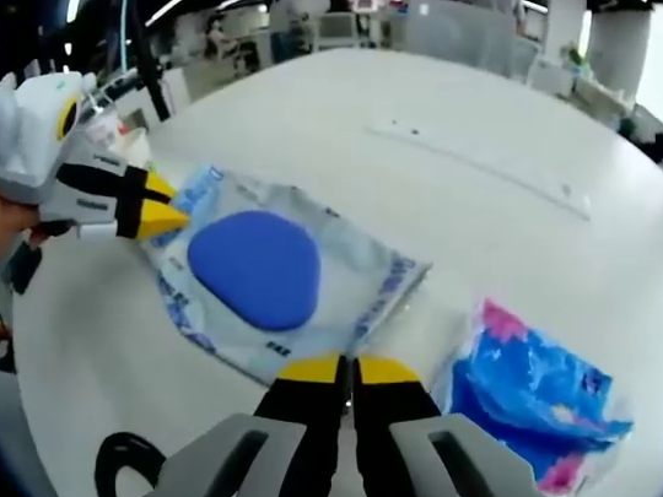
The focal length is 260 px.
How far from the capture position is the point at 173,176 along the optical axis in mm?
274

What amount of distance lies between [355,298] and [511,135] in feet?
1.069

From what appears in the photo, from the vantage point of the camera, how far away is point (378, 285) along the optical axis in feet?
0.499

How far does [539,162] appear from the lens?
0.771 ft

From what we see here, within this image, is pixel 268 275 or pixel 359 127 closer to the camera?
pixel 268 275

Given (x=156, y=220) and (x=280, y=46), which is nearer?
(x=156, y=220)

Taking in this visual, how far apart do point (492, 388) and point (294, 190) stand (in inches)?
7.28

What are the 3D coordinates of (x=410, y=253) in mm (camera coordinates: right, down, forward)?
(55, 4, 175)

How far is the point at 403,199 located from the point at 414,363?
0.435 feet

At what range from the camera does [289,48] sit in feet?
8.601

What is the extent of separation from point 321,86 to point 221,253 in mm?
393

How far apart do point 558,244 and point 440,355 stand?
15.2cm

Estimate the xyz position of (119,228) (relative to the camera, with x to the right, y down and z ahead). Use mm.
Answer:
(-155, -12, 143)

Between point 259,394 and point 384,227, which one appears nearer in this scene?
point 259,394

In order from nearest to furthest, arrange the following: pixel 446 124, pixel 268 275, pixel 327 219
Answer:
pixel 268 275 → pixel 327 219 → pixel 446 124

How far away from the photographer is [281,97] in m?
0.397

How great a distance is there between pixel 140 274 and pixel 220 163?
156 mm

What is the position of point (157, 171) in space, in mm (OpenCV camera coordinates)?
(-243, -104, 292)

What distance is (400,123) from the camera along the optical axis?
0.968 feet

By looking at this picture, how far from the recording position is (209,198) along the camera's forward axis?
0.206 meters

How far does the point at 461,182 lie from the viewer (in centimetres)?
21.7

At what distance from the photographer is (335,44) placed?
2059mm

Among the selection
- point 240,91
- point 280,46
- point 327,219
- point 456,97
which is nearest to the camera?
point 327,219
